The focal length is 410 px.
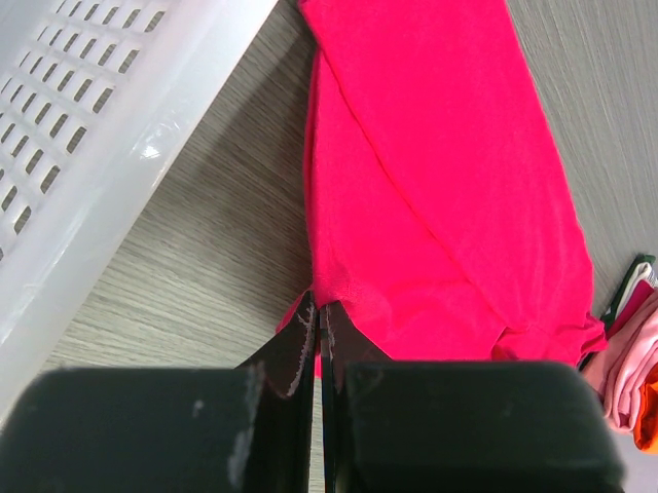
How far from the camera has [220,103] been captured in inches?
7.52

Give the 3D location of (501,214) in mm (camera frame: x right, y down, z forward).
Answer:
(145, -29, 340)

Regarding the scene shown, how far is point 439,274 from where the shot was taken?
31.9 centimetres

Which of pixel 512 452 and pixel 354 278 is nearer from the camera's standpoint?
pixel 512 452

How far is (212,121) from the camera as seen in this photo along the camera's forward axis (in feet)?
0.628

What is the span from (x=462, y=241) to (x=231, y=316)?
0.190 m

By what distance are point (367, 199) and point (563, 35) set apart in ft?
0.763

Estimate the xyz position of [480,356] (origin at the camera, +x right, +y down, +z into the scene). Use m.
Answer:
(0.150, 0.108, 0.400)

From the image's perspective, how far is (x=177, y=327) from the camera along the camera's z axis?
21.6 cm

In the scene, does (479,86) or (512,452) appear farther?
(479,86)

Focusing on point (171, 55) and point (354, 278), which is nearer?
point (171, 55)

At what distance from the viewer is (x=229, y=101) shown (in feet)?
0.634

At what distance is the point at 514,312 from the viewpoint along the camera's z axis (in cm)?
39.7

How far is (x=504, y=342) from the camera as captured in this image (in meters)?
0.420

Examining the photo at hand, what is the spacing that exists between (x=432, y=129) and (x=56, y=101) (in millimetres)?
223

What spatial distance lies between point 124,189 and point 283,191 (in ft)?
0.483

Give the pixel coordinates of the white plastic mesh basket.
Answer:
[94,123]

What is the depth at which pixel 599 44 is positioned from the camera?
1.193 ft
